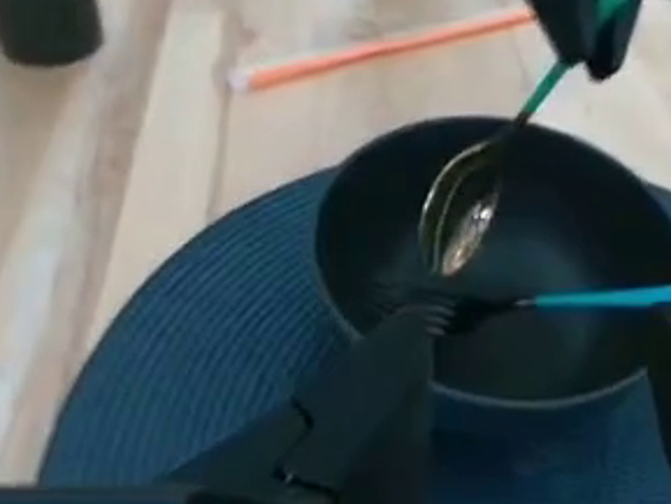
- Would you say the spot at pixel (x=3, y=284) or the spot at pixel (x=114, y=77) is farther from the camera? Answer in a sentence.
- I'd go with the spot at pixel (x=114, y=77).
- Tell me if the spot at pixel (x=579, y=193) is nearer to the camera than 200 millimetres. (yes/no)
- No
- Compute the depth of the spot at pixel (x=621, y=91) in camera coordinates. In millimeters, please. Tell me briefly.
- About 478 millimetres.
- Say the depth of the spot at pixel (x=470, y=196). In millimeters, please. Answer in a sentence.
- It's about 340 millimetres away.
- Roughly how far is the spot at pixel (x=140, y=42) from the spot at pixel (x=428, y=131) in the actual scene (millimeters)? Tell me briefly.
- Around 249 millimetres, point to point.
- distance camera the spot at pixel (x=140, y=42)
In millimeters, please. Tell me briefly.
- Around 499 millimetres.
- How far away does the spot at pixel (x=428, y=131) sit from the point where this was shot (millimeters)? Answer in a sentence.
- The depth is 330 millimetres.
